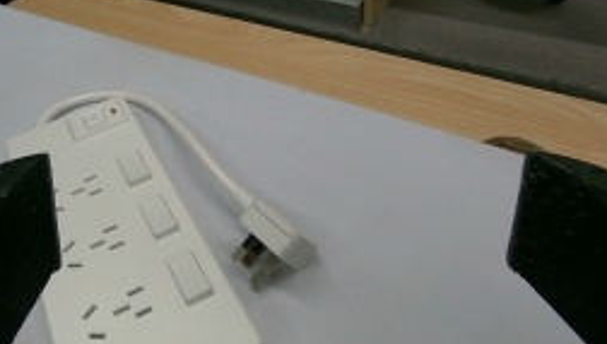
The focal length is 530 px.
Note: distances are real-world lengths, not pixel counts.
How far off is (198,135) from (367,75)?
0.510 ft

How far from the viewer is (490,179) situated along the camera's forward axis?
327 millimetres

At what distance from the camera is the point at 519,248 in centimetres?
10.3

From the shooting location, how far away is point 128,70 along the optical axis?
42.1 cm

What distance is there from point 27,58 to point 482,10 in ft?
4.751

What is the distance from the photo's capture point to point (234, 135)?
14.19 inches

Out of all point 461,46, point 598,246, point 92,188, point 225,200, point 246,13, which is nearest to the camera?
point 598,246

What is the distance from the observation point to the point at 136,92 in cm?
39.9

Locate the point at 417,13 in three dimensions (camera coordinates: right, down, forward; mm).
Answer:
(340, -482, 1607)

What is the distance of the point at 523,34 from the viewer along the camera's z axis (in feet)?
4.944

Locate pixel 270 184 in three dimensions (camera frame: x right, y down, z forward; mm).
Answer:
(-21, 7, 329)

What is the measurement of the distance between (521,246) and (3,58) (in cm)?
47.5

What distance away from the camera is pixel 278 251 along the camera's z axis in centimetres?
25.8

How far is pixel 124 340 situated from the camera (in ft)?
0.765

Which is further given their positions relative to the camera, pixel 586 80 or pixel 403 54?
pixel 403 54

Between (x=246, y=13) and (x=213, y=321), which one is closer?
(x=213, y=321)

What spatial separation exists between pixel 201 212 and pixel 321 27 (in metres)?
1.337

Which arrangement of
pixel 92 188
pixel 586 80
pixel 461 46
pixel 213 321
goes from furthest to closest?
pixel 461 46 → pixel 586 80 → pixel 92 188 → pixel 213 321

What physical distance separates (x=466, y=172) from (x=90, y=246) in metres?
0.223

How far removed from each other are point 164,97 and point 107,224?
144 millimetres

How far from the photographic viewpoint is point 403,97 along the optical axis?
41.5cm

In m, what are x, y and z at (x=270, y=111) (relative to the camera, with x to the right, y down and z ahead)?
(-0.024, -0.044, 0.376)

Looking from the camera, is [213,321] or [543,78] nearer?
[213,321]
